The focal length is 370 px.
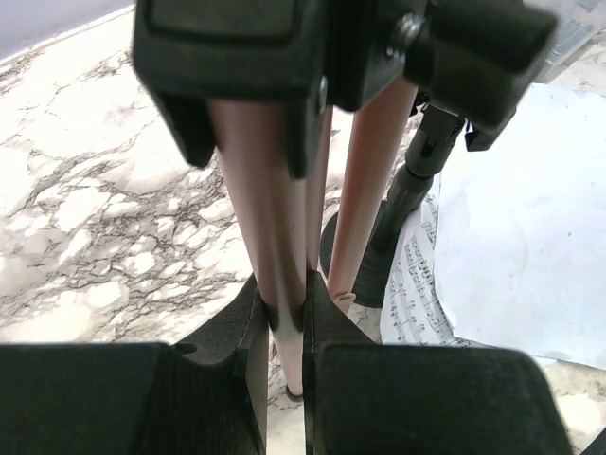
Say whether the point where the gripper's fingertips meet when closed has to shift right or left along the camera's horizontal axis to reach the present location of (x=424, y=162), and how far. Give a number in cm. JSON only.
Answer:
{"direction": "right", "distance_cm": 7.4}

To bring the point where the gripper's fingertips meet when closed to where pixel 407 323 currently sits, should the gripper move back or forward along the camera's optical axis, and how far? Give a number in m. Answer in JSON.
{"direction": "forward", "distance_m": 0.172}

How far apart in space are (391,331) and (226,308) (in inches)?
9.13

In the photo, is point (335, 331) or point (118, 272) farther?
point (118, 272)

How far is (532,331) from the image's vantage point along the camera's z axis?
33.9cm

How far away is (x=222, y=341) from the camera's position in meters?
0.079

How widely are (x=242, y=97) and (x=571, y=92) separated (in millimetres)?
559

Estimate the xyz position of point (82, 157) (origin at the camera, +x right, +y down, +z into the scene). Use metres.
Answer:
(-0.249, -0.083, 0.411)

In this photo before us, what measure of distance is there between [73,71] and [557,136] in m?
0.591

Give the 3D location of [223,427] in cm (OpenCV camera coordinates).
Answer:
(-1.4, 3.3, 6.1)

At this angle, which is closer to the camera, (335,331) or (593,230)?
(335,331)

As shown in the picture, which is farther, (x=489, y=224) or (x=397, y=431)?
(x=489, y=224)

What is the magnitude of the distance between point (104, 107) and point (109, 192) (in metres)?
0.121

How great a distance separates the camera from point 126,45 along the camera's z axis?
0.483m

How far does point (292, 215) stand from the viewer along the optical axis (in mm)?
73

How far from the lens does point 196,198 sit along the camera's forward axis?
393 mm

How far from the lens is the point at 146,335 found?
1.099ft

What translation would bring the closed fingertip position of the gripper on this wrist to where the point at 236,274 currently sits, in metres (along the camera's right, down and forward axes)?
(-0.061, 0.022, 0.210)

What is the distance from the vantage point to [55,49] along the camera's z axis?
1.568 ft

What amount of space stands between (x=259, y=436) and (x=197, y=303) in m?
0.267

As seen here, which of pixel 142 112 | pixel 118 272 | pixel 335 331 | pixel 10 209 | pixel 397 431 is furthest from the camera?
pixel 142 112

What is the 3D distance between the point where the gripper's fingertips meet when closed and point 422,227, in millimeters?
244

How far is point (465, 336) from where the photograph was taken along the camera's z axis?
0.333 metres

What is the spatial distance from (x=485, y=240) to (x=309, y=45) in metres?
0.375

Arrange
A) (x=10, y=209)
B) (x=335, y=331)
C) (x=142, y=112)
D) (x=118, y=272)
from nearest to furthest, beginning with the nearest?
(x=335, y=331) → (x=118, y=272) → (x=10, y=209) → (x=142, y=112)

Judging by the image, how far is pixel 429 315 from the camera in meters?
0.334

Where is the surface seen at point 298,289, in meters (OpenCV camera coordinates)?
(-0.002, 0.016, 0.106)
